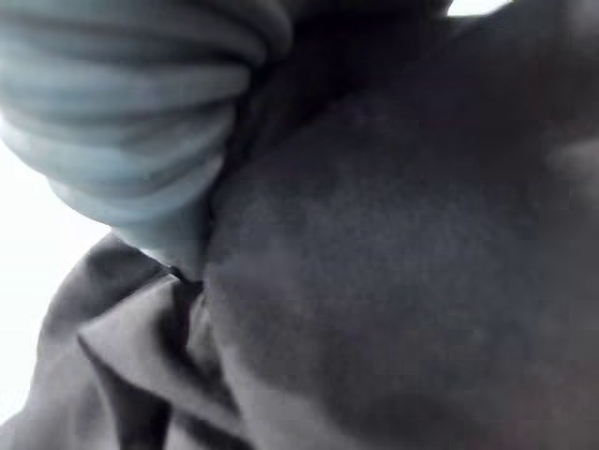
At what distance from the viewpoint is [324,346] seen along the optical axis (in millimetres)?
70

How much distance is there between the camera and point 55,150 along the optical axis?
0.197 ft

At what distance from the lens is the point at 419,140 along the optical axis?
0.063m

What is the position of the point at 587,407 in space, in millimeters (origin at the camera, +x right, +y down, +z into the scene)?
(50, 28, 47)

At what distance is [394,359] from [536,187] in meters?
0.050

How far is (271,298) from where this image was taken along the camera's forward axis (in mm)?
69

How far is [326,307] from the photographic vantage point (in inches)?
2.45

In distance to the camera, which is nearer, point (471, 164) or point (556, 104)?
point (556, 104)

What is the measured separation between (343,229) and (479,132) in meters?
0.042

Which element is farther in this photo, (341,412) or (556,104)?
(341,412)

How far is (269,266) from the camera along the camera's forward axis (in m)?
0.063

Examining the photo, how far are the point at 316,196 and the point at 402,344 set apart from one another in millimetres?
35

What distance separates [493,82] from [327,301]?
0.052m

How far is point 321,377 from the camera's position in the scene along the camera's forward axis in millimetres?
72

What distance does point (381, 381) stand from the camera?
70mm

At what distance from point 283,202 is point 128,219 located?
0.033 meters

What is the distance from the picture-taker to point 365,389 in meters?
0.073

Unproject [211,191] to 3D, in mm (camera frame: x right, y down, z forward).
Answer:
(-16, -10, 65)

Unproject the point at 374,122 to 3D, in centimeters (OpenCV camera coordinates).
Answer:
(2.0, -2.6, 6.6)

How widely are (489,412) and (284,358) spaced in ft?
0.145
